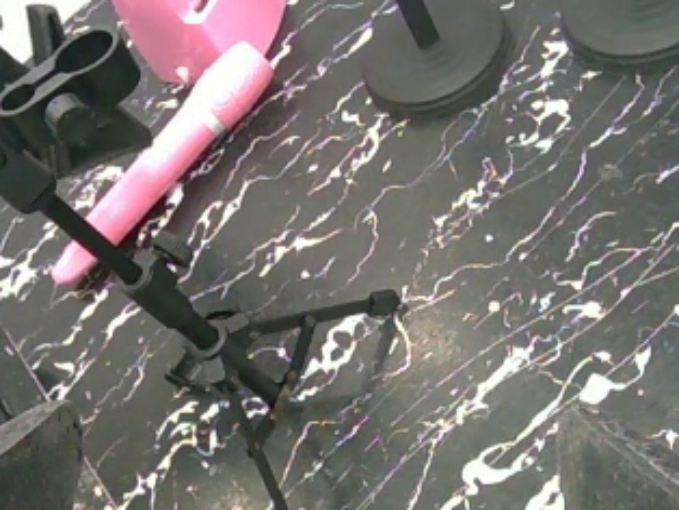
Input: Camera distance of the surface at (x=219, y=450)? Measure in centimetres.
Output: 53.0 centimeters
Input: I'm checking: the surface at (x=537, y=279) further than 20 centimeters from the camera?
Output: yes
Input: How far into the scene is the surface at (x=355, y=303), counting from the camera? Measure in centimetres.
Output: 52.0 centimeters
